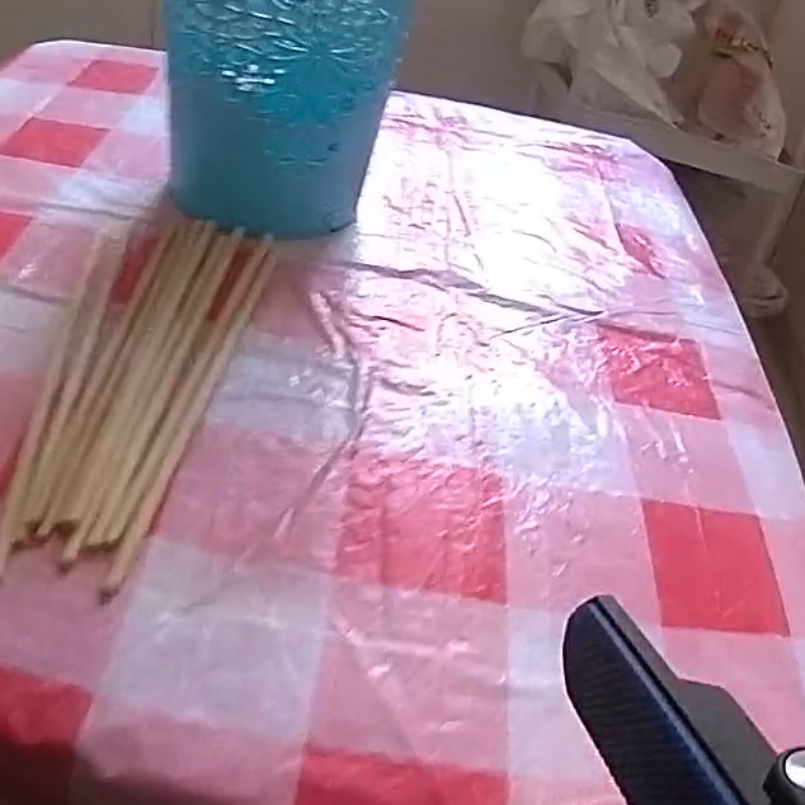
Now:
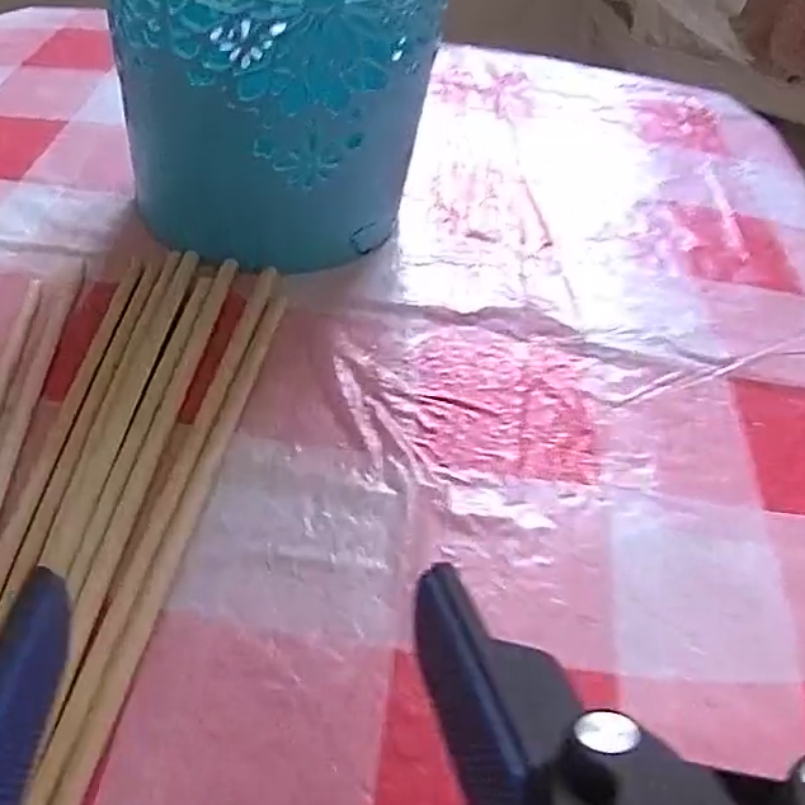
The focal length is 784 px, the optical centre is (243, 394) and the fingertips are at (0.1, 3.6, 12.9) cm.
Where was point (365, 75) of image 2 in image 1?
[341, 102]
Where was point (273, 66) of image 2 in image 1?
[283, 91]
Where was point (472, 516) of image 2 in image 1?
[403, 383]
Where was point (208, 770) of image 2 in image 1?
[233, 505]
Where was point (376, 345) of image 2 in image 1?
[340, 286]
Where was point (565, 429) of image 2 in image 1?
[469, 341]
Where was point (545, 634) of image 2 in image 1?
[449, 450]
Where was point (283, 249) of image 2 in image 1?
[277, 222]
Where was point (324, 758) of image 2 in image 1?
[308, 503]
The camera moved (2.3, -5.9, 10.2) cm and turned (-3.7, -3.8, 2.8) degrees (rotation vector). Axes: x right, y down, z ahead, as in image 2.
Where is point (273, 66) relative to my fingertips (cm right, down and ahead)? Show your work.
Match in image 1: (283, 91)
Lens distortion: significant, but it mostly cancels in the depth
Without the rotation = (283, 91) rotated by (3.7, 3.8, -2.8) degrees = (321, 27)
Shift in x = 321 - 273 = 48 px
Pixels from centre = 321 - 243 = 78 px
Depth = (focal length · move right - pixels from centre · move ahead) / shift = (784 · 2.3 - 78 · 10.2) / 48 = (1803.2 - 795.6) / 48 = 1007.6 / 48 = 21.0 cm
Right of the camera ≈ 0.9 cm
Down from the camera ≈ -9.4 cm
Offset = (right, down, depth) - fingertips = (0.9, -9.4, 21.0) - (0.1, 3.6, 12.9) = (0.8, -13.0, 8.1) cm
Is that point where the fingertips would close? no
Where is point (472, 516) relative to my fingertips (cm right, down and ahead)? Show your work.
Match in image 1: (403, 383)
Lens distortion: small
Without the rotation = (403, 383) rotated by (3.7, 3.8, -2.8) degrees = (457, 322)
Shift in y = 322 - 516 = -194 px
Pixels from centre = 322 - 394 = -72 px
Depth = (focal length · move down - pixels from centre · move ahead) / shift = (784 · (-5.9) - (-72) · 10.2) / (-194) = (-4625.6 - (-734.4)) / (-194) = -3891.2 / (-194) = 20.1 cm
Right of the camera ≈ 6.1 cm
Down from the camera ≈ 3.2 cm
Offset = (right, down, depth) - fingertips = (6.1, 3.2, 20.1) - (0.1, 3.6, 12.9) = (6.0, -0.4, 7.2) cm
Is that point where the fingertips would close? no
